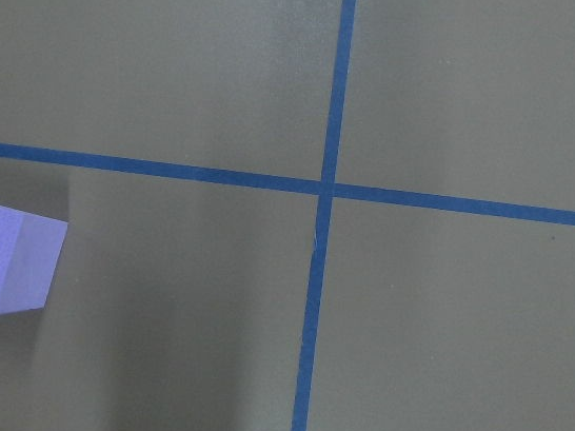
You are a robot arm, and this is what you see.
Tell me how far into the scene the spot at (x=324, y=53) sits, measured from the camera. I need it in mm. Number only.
356
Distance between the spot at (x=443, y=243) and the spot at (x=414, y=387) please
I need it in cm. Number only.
10.1
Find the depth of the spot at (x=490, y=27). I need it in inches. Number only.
14.1
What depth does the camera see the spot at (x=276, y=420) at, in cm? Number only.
33.5
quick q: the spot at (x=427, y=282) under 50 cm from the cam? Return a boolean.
True
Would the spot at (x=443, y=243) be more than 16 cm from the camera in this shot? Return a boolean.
True
